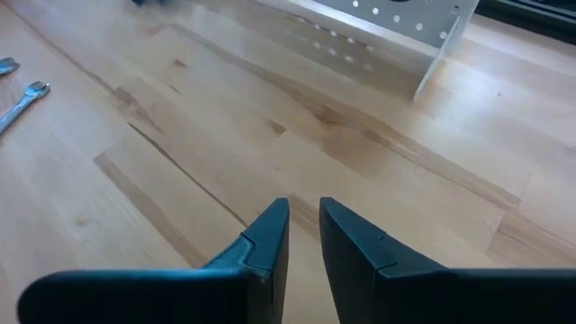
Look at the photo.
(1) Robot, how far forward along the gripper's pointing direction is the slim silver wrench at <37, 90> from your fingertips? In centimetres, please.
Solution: 21.2 centimetres
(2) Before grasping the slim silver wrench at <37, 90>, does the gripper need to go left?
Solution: yes
